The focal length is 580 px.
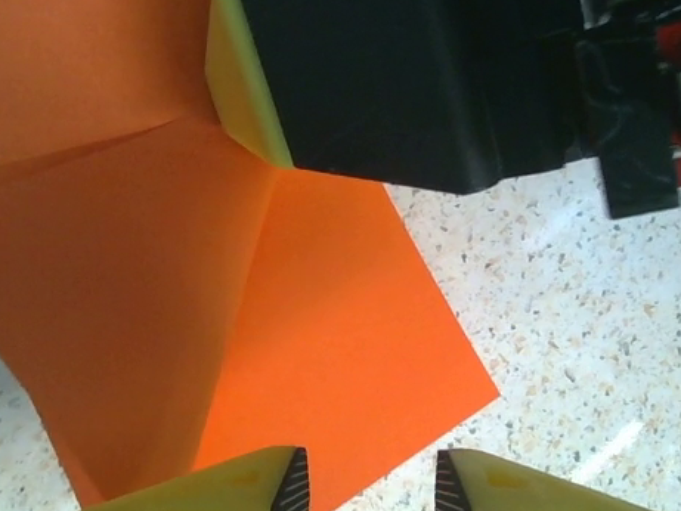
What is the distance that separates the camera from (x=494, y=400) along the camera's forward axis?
0.584 feet

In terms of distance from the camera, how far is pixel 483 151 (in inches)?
3.57

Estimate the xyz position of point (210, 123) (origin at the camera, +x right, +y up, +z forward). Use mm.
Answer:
(-31, 31, 137)

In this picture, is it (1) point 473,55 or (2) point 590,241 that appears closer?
(1) point 473,55

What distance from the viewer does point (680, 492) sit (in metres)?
0.218

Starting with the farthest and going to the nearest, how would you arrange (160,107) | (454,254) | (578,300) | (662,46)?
(578,300)
(454,254)
(160,107)
(662,46)

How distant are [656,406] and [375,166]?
6.80 inches

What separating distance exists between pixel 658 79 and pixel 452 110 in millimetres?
31

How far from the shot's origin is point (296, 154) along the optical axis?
103mm

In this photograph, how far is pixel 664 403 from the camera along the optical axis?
209mm

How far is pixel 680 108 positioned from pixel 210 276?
0.105 meters

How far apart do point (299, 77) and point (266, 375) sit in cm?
8.1

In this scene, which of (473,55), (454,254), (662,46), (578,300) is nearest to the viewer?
(662,46)

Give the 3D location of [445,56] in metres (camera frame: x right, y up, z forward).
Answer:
(0.016, 0.030, 0.086)

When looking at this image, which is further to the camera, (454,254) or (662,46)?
(454,254)

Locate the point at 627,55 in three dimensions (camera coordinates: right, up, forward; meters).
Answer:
(0.033, 0.023, 0.064)

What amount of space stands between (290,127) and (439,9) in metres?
0.032

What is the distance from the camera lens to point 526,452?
0.185 metres

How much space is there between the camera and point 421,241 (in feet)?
0.535

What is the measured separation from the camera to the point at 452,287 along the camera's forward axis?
168 millimetres

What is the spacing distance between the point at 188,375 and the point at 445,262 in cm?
7.7

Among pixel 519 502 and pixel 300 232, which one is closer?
pixel 519 502

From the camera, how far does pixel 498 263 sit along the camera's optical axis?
174 mm
